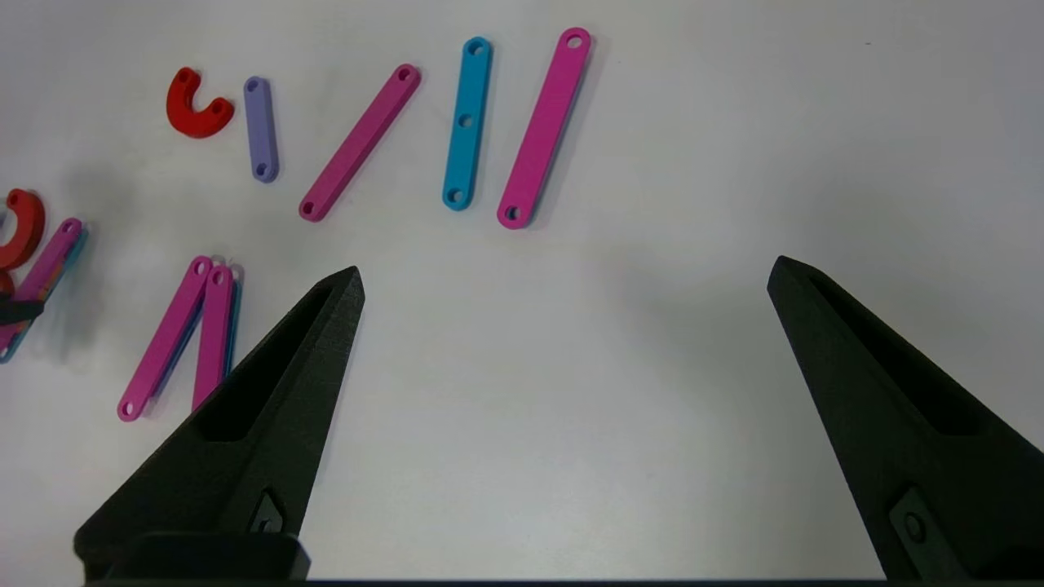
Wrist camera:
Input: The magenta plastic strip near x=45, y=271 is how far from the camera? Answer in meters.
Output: 0.403
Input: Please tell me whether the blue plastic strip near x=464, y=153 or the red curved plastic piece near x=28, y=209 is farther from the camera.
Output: red curved plastic piece
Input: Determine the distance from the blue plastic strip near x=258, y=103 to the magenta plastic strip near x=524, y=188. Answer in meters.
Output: 0.230
